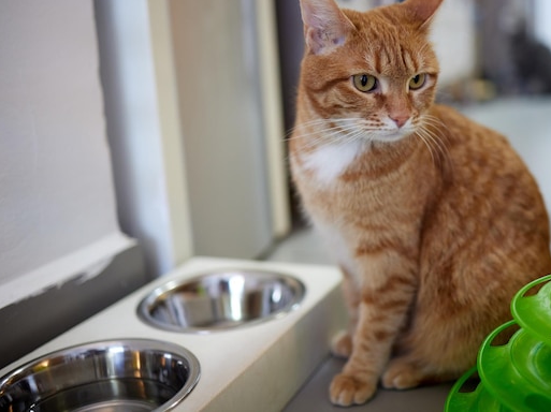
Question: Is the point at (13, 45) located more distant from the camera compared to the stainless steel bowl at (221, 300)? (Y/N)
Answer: N.

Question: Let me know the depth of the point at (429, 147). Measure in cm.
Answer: About 67.5 centimetres.

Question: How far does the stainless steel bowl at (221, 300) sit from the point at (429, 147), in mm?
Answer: About 234 millimetres.

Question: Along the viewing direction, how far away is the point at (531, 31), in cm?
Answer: About 96.2 centimetres.

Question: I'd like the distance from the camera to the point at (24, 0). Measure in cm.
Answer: About 69.0 centimetres.

